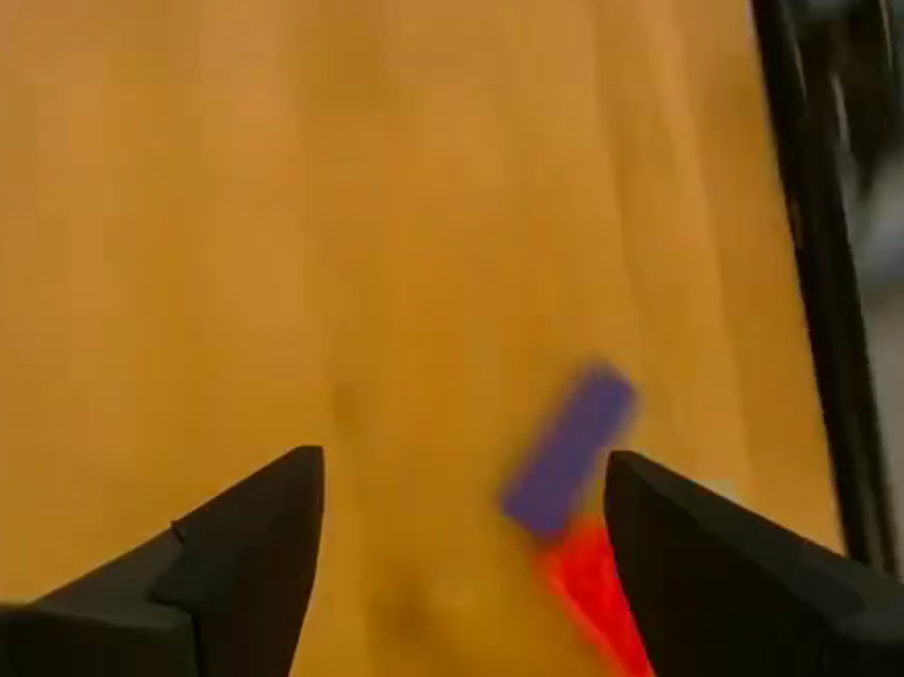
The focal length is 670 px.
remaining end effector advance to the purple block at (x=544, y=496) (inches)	6
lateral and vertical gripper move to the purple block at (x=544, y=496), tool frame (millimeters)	right 49; down 97
